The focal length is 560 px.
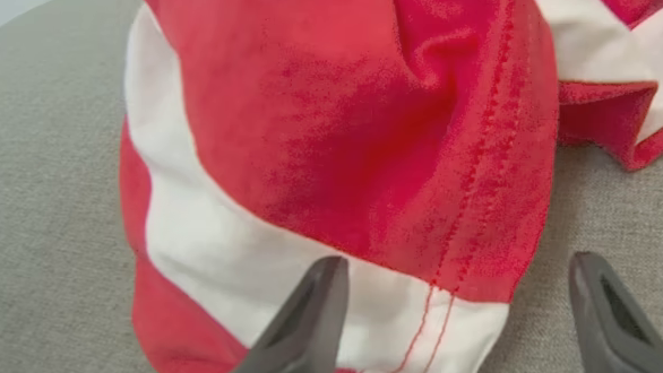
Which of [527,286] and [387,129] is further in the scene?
[527,286]

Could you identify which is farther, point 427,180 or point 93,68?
point 93,68

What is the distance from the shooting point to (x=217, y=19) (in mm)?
110

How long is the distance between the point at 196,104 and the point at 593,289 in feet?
0.266

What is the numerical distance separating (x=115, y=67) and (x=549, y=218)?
0.306 metres

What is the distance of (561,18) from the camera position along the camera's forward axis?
4.81 inches

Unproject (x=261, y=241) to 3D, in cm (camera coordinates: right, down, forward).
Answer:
(-1.3, 1.1, 11.5)

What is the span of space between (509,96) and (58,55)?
1.353ft

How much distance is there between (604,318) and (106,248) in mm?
202

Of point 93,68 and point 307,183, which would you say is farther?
point 93,68

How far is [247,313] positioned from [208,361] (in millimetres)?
35

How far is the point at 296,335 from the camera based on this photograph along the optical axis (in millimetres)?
90

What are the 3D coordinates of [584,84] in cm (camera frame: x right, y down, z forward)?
(6.1, -2.6, 12.9)

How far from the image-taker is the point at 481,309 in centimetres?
11.3

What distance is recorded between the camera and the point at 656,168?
148 millimetres

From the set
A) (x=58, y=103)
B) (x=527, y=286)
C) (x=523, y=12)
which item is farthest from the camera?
(x=58, y=103)

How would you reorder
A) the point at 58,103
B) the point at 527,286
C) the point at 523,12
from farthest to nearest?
the point at 58,103
the point at 527,286
the point at 523,12

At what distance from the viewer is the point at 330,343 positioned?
96mm

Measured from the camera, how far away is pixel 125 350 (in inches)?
7.62

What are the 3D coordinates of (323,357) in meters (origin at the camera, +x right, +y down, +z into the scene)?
(-0.002, 0.028, 0.092)

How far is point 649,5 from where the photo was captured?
15.9 centimetres

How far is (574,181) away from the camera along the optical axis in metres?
0.157

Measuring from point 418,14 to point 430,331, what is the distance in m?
0.065
